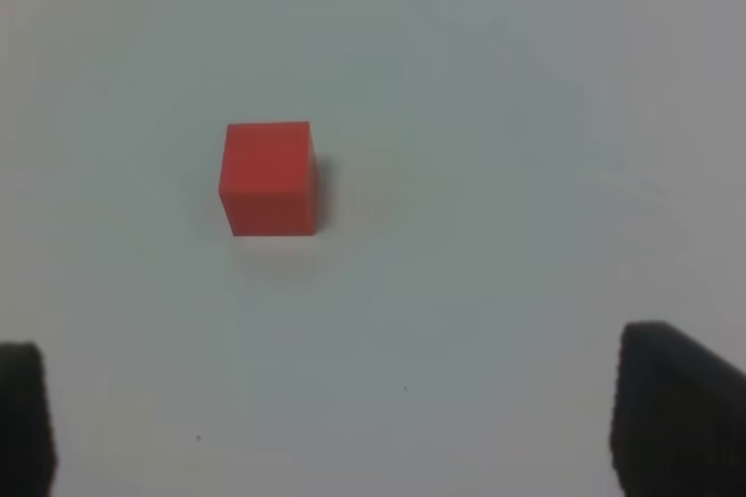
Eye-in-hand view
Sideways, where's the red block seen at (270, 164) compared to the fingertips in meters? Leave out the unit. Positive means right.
-0.013
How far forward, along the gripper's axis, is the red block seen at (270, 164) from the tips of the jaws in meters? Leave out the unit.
0.268
